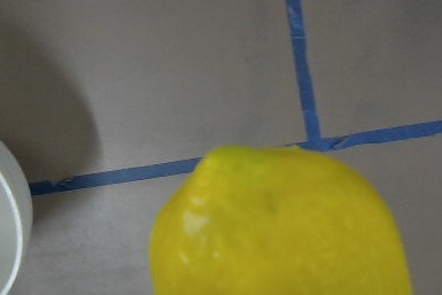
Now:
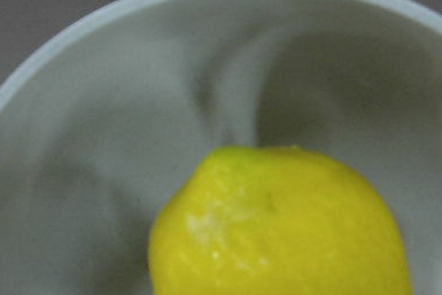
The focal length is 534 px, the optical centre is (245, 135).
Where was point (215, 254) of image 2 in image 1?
moved
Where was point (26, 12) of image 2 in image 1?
out of view
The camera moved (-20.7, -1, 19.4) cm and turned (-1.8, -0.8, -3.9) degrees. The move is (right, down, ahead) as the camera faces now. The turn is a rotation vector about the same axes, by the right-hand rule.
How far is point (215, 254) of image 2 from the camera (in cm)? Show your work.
Match in image 1: it moved, so can't triangulate
Estimated depth: about 11.8 cm
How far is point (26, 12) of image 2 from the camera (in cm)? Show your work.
Match in image 1: out of view, so can't triangulate
Estimated depth: about 17.8 cm
